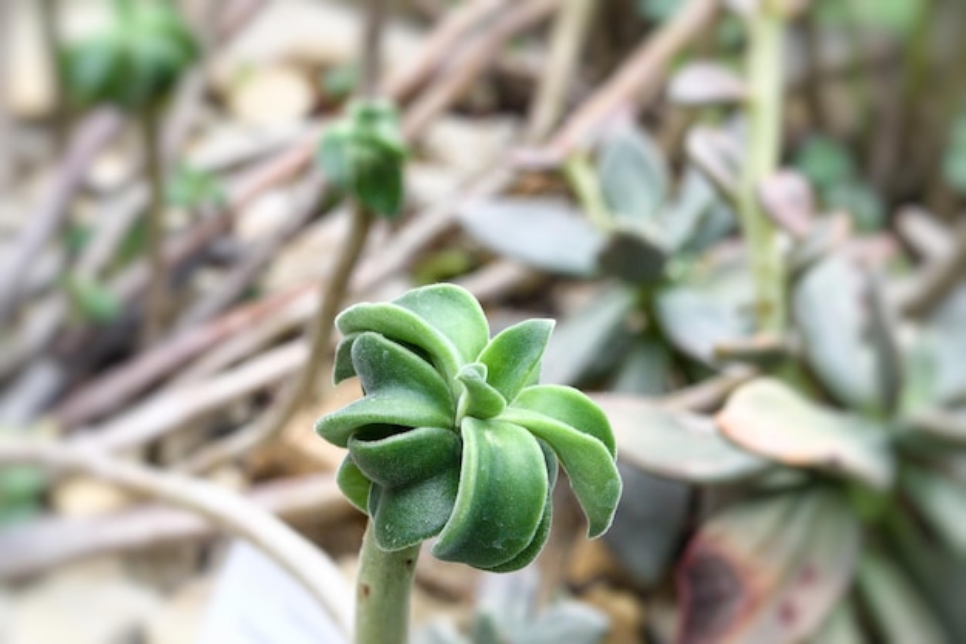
Give me the depth of the plant stem seen at (314,359). Give it in centimetres. Return JSON. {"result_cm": 44.9}
Give me the depth of the rosette of leaves seen at (462,430). Give it in centimetres. Return JSON. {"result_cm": 28.4}
Give me the depth of the pointed green leaf seen at (806,433). Give it in centimetres. Return JSON. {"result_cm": 45.2}
Give me the depth of the spot at (315,232). Give it in centimetres. Return JSON. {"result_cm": 60.2}
Give me the depth of the fleshy green leaf seen at (676,442). Give it in centimetres. Return JSON. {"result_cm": 44.7}
Give me the depth of the spot at (74,414). Give it in centimetres. Return JSON. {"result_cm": 56.7}
Based on this photo, what's the distance between the fleshy green leaf seen at (676,442) and the pointed green leaf seen at (806,433) (centimetres)? Return JSON. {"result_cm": 3.5}
What's the depth of the spot at (749,525) in this frame (centimetres)? Return JSON. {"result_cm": 47.0}
